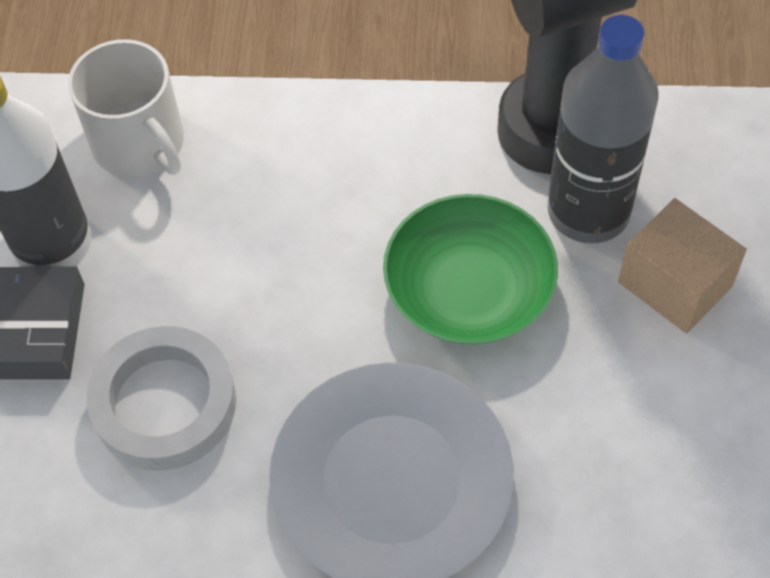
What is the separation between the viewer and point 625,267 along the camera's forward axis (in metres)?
1.037

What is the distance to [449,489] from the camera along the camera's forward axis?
973 millimetres

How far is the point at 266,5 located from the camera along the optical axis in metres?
2.184

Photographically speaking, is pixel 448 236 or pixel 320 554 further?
pixel 448 236

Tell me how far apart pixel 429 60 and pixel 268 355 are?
116.7cm

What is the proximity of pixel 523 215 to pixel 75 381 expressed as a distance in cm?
37.6

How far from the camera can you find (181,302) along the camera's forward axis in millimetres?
1064

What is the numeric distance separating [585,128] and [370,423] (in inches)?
10.66

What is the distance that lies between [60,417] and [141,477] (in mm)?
83

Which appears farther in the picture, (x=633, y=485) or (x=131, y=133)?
(x=131, y=133)

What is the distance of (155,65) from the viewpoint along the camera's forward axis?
1.108m

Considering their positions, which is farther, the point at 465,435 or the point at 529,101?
the point at 529,101

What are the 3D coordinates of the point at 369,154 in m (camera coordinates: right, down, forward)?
(-0.014, -0.115, 1.133)

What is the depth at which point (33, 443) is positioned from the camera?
1005 mm

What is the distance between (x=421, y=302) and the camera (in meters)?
1.050

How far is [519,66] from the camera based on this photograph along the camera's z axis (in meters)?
2.104

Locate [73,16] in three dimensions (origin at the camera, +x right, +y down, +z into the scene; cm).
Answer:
(-51.2, -44.7, 218.3)
